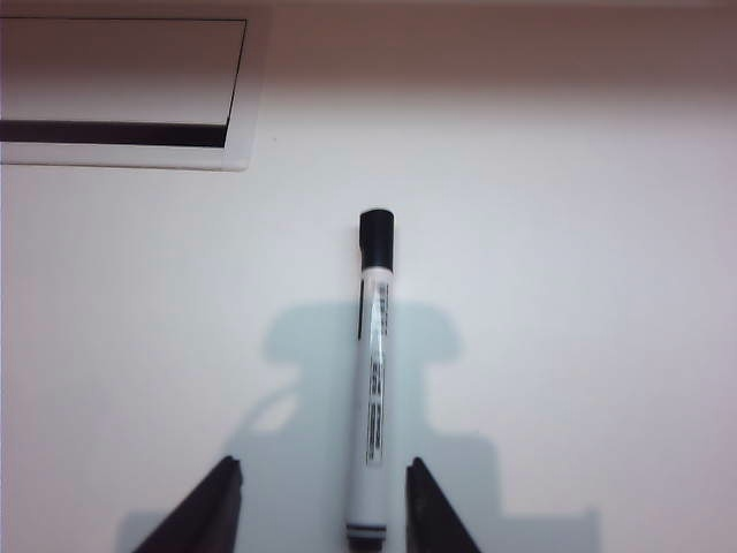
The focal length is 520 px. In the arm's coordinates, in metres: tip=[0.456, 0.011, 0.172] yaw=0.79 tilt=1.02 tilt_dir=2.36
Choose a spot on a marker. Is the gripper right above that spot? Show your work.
Marker: at (366, 486)
Going straight down, the gripper lands at: (352, 511)
Offset right in the image ≈ 0.005 m
Offset up in the image ≈ 0.009 m
Image right, in the arm's axes = (cos(yaw), sin(yaw)) = (cos(0.79), sin(0.79)) = (0.704, 0.710)
Image up, in the arm's axes = (-sin(yaw), cos(yaw)) = (-0.710, 0.704)
Move = offset right · image right + offset up · image up = 0.005 · (0.704, 0.710) + 0.009 · (-0.710, 0.704) = (-0.003, 0.010) m
New position = tip + move = (0.456, 0.011) + (-0.003, 0.010) = (0.453, 0.021) m
Distance to move = √((-0.003)² + 0.010²) = 0.010 m
Lined up (within 0.02 m)? 0.010 < 0.02, so yes
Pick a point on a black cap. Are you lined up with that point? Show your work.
Black cap: at (377, 221)
Going straight down, the gripper lands at: (352, 511)
Offset right in the image ≈ 0.006 m
Offset up in the image ≈ 0.127 m
Image right, in the arm's axes = (cos(yaw), sin(yaw)) = (cos(0.79), sin(0.79)) = (0.704, 0.710)
Image up, in the arm's axes = (-sin(yaw), cos(yaw)) = (-0.710, 0.704)
Move = offset right · image right + offset up · image up = 0.006 · (0.704, 0.710) + 0.127 · (-0.710, 0.704) = (-0.086, 0.094) m
New position = tip + move = (0.456, 0.011) + (-0.086, 0.094) = (0.370, 0.105) m
Distance to move = √((-0.086)² + 0.094²) = 0.127 m
Lined up (within 0.02 m)? 0.127 ≥ 0.02, so no
